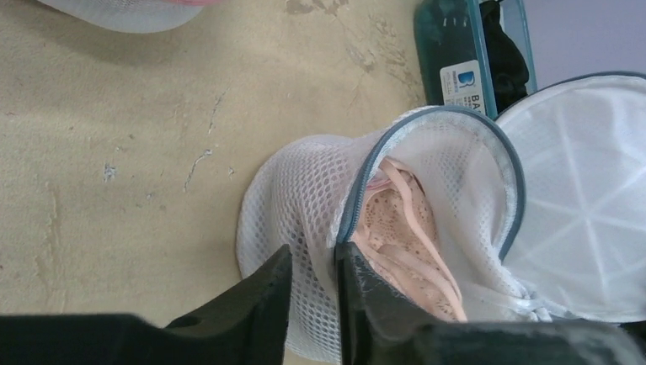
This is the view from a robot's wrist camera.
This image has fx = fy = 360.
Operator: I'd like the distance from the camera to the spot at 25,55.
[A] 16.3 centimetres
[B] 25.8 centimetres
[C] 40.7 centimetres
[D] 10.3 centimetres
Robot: A
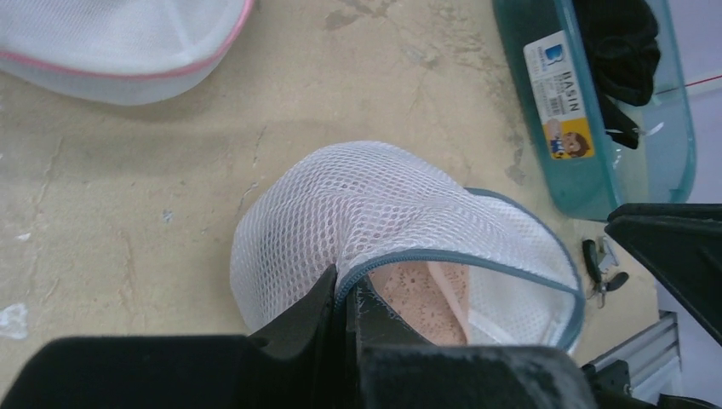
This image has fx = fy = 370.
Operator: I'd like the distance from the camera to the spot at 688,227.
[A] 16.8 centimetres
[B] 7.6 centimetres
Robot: A
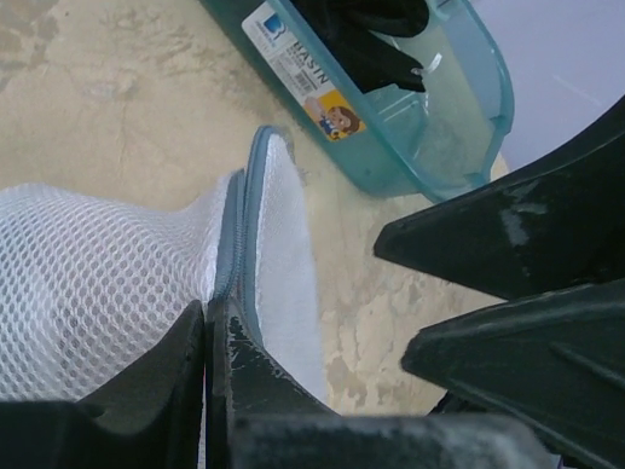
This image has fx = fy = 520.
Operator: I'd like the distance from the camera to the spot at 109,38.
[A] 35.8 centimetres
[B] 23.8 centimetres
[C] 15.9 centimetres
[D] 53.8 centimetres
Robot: A
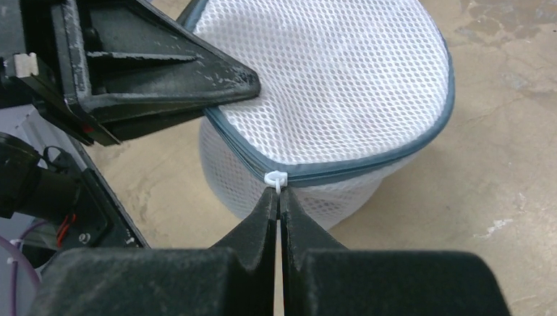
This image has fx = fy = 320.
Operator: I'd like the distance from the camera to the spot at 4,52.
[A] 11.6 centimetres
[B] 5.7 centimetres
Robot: A
